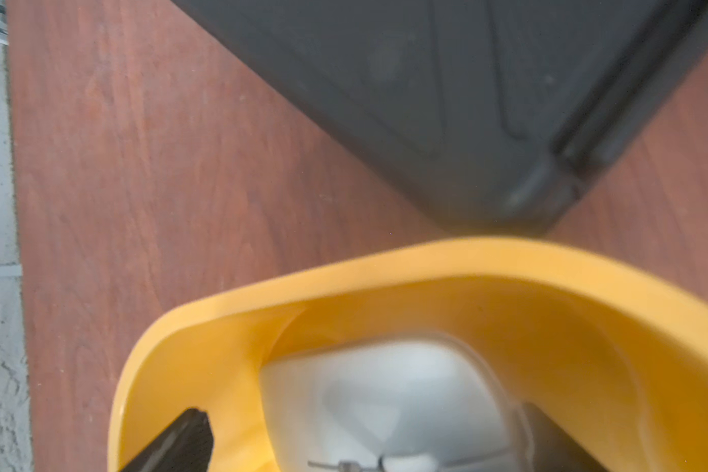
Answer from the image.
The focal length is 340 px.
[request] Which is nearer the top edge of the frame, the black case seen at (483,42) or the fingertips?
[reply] the black case seen at (483,42)
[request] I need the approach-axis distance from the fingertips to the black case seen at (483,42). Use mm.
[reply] approximately 8 millimetres
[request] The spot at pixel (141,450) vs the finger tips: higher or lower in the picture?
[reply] lower
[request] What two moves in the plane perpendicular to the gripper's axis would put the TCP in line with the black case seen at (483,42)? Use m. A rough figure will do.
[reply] right 0.02 metres and up 0.09 metres
